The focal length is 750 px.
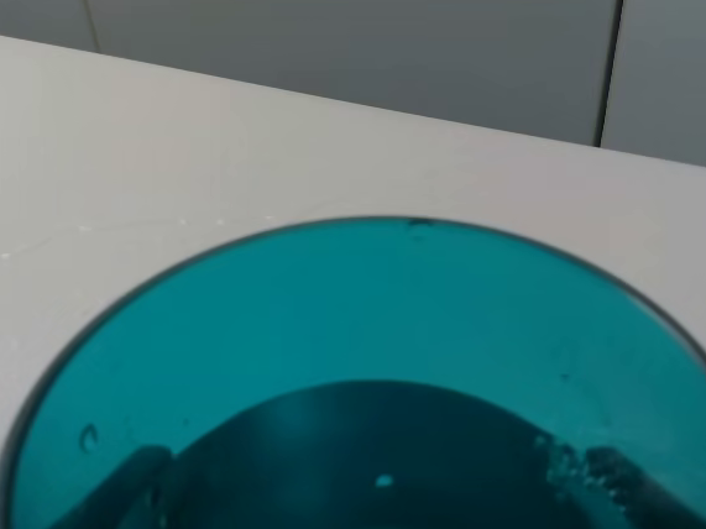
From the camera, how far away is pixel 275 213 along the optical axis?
0.256m

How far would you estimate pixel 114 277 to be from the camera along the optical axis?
23.5 centimetres

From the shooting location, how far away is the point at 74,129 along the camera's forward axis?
30.8 centimetres

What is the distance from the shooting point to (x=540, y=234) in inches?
9.41

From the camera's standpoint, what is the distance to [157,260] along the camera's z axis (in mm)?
241

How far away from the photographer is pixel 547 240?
0.237 metres
